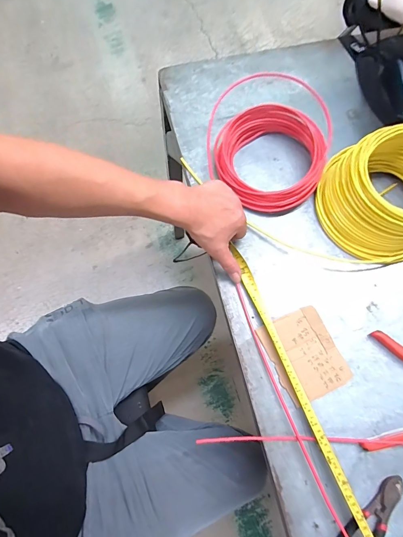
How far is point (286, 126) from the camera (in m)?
0.509
